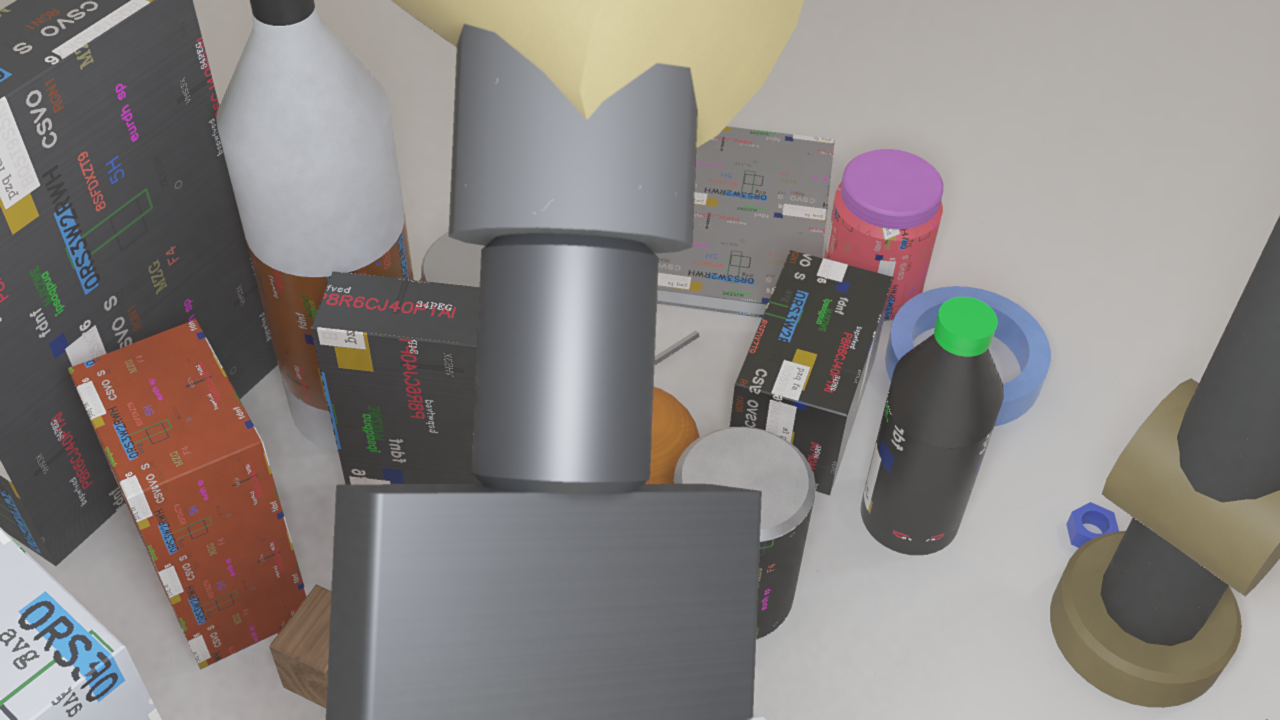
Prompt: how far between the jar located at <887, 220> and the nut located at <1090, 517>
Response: That's roughly 220 millimeters.

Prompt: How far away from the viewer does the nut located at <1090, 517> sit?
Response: 841 millimeters from the camera.

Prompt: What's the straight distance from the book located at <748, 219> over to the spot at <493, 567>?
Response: Roughly 714 millimeters.

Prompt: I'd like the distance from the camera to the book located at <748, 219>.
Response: 995 millimeters from the camera.

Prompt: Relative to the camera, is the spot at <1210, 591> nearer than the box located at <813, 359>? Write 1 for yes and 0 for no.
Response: 1

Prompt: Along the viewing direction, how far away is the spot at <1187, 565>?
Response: I'd estimate 697 millimeters.

